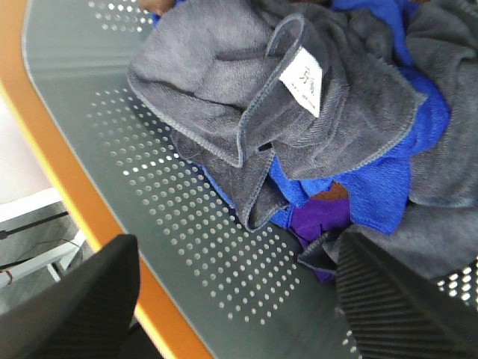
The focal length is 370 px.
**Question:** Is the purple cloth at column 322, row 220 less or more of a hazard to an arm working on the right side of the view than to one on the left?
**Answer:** more

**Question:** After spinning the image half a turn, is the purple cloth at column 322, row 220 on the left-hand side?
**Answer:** yes

